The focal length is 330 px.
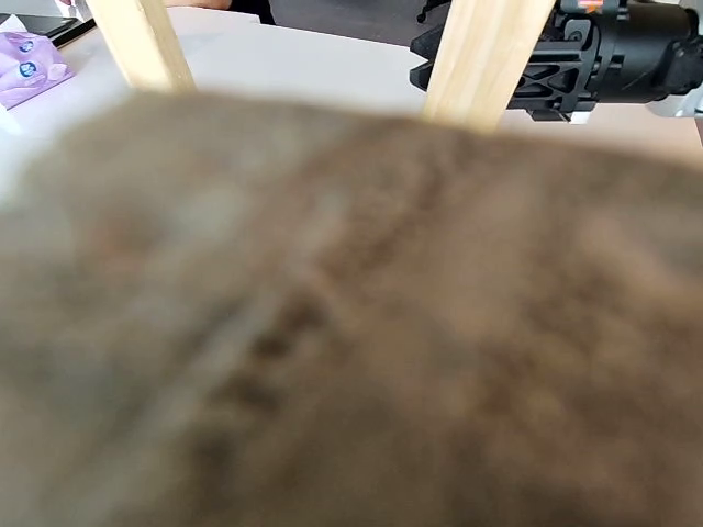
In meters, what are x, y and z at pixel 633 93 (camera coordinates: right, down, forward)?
(0.144, -0.102, 0.177)

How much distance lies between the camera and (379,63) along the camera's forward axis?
54.7 centimetres

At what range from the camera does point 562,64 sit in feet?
0.544

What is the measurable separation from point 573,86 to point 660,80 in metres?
0.042

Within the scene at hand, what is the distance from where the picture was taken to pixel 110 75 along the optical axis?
52.9 centimetres

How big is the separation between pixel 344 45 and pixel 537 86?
527mm

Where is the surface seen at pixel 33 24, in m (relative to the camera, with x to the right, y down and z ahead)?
(-0.670, -0.529, 0.651)

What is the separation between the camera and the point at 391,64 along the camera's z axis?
0.544m

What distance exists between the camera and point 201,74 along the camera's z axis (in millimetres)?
525

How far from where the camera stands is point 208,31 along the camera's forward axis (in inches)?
24.76

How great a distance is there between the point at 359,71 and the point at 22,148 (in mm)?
469

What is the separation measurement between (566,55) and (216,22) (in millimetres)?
745

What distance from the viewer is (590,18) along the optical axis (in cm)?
16.5

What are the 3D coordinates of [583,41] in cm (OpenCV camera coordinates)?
(10.8, -12.0, 16.2)

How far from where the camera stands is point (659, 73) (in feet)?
0.540

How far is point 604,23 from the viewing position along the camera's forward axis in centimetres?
16.3

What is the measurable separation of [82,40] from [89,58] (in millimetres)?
108
